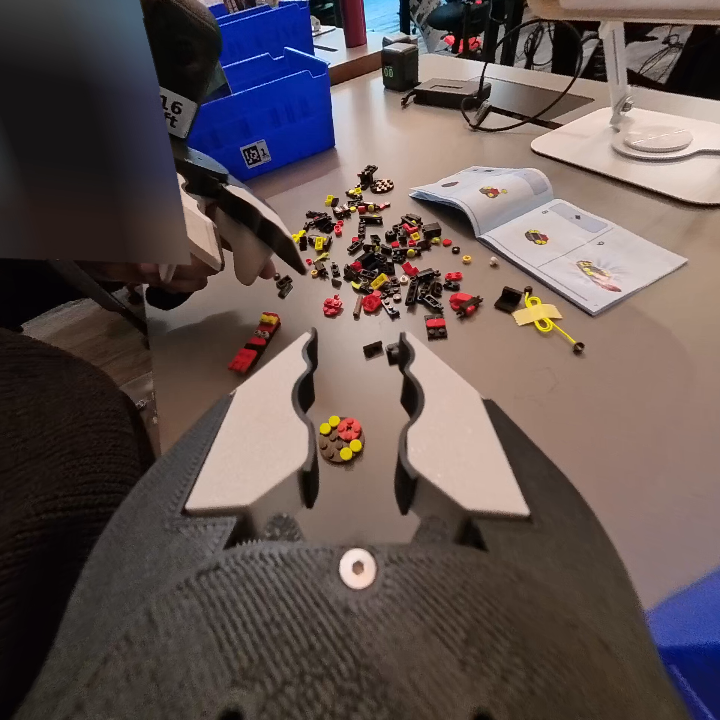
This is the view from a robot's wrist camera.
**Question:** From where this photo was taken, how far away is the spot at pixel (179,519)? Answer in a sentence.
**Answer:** The distance between the lens and the spot at pixel (179,519) is 2.4 inches.

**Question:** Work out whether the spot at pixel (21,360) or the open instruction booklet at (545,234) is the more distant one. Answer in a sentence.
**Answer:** Of the pair the spot at pixel (21,360) and the open instruction booklet at (545,234), the one farther out is the open instruction booklet at (545,234).

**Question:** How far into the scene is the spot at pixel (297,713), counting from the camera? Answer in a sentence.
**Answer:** The spot at pixel (297,713) appears at a camera distance of 1.5 inches.

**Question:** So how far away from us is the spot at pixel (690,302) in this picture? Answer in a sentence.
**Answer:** By my estimate, the spot at pixel (690,302) is 9.0 inches from the camera.

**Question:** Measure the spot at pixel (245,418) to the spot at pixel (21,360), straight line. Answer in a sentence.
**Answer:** The distance separating the spot at pixel (245,418) and the spot at pixel (21,360) is roughly 8.3 inches.

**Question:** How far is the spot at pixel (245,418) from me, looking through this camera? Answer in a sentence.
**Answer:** The estimated depth of the spot at pixel (245,418) from the camera is 3.3 inches.

